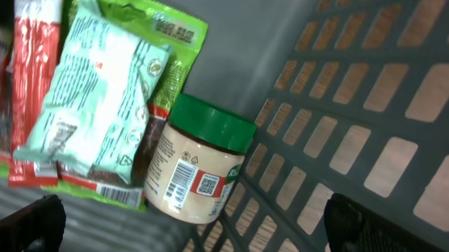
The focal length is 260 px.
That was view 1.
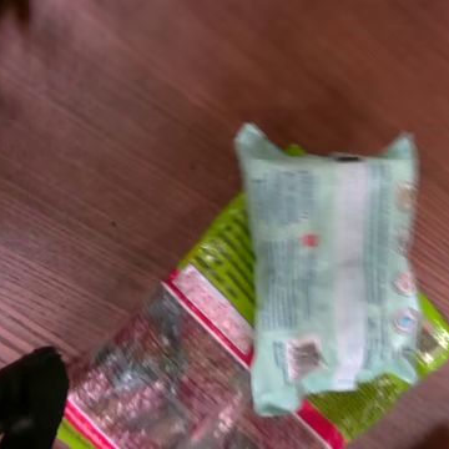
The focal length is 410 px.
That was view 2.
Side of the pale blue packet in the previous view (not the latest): left.
